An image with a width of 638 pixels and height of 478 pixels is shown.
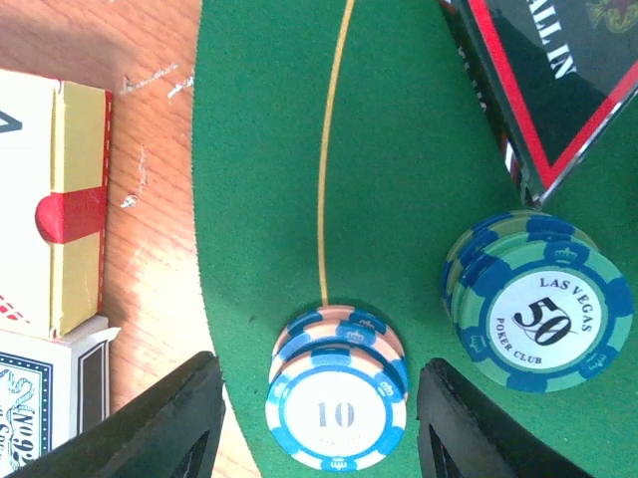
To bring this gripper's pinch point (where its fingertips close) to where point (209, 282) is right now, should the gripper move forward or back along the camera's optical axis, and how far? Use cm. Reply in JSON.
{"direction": "forward", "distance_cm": 1.9}

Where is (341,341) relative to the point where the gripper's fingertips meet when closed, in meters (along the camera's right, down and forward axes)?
(0.005, -0.006, 0.012)

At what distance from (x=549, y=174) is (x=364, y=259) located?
0.162ft

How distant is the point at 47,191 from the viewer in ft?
0.302

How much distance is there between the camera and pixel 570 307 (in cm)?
9.3

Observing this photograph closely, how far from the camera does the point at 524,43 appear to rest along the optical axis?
0.083 metres

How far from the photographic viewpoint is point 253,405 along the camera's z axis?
12.4 centimetres

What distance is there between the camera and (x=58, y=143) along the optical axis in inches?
3.54

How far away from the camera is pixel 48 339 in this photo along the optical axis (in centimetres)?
10.4

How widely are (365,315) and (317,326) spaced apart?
14mm

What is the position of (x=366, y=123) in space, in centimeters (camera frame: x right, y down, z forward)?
(1.2, -2.9, 10.0)

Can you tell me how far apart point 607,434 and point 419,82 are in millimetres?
117

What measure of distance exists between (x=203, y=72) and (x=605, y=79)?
0.093 m

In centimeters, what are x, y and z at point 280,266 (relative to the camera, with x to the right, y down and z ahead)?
(-1.1, 0.8, 11.1)

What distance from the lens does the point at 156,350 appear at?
0.408 ft

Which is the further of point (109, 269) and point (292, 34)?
point (109, 269)

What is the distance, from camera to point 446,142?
99 mm

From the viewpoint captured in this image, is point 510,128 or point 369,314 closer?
point 510,128

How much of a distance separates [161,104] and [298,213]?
1.86 inches

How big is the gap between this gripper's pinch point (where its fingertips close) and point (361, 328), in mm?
18

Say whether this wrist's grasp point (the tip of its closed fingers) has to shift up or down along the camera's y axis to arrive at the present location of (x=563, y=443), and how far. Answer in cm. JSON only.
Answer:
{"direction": "down", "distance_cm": 2.9}

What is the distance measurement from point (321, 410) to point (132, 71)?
4.20 inches

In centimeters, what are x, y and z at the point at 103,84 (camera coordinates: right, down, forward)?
(-5.9, -4.2, 10.5)

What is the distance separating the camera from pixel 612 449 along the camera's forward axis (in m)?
0.116

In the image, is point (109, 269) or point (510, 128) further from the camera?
point (109, 269)
